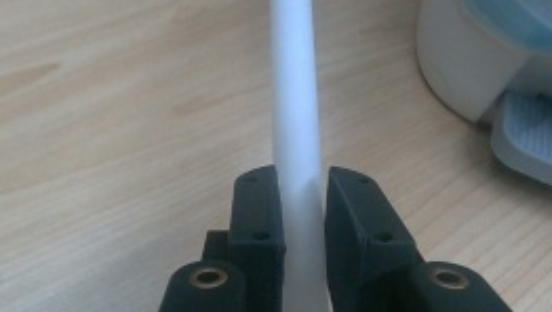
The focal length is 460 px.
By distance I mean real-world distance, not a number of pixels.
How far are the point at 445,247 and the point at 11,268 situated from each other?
0.174 m

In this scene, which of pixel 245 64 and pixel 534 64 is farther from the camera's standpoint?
pixel 245 64

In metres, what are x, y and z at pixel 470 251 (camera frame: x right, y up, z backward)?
(0.083, -0.041, -0.195)

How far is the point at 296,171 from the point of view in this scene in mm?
109

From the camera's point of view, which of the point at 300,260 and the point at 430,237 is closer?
the point at 300,260

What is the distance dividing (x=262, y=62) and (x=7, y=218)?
139 millimetres

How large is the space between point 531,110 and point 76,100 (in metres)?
0.205

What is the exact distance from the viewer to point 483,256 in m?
0.195

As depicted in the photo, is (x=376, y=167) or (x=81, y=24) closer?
(x=376, y=167)

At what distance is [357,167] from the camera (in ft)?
0.695

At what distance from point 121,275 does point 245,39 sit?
5.53 inches

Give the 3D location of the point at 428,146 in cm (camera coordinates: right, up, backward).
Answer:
(7.4, 0.4, -22.5)

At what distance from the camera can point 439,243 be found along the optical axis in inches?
7.71

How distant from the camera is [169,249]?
0.579ft

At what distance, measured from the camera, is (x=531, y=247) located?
201 millimetres

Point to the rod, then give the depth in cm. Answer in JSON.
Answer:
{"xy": [298, 98], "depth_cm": 11.9}

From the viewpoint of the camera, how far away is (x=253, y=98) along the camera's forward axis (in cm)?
22.6

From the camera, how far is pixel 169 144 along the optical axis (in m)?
0.204
